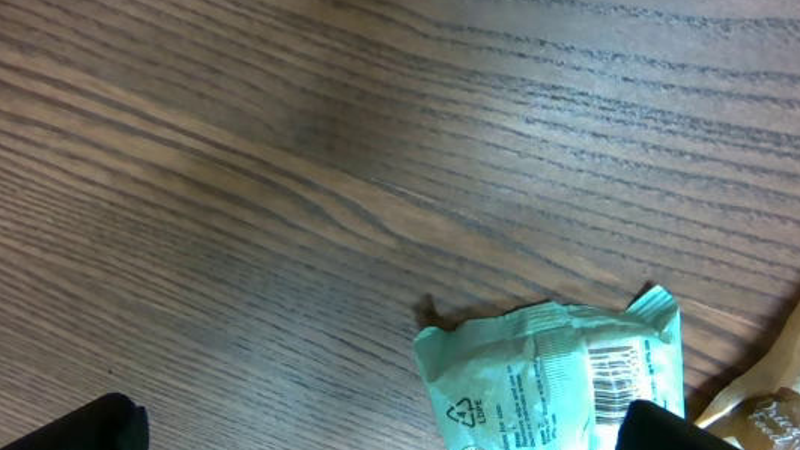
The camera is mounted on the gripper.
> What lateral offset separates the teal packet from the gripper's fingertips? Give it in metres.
Right: 0.050 metres.
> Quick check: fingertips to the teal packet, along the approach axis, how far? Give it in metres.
0.044 metres.
